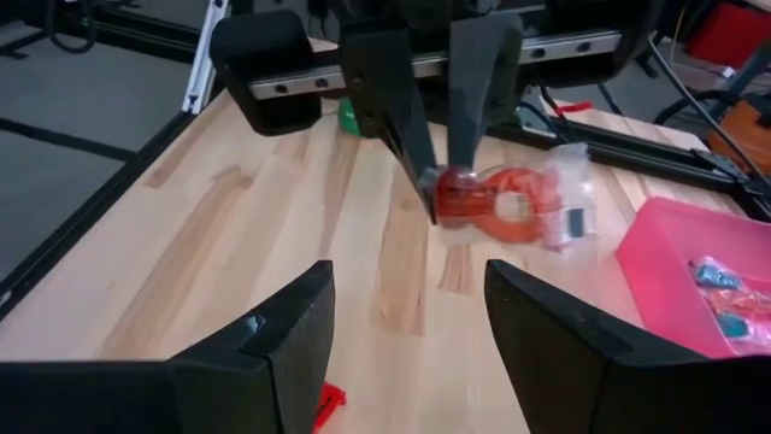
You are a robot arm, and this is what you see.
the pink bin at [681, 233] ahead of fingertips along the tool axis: 279 mm
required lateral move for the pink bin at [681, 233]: Right
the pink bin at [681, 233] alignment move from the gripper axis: 301 mm right, 105 mm down
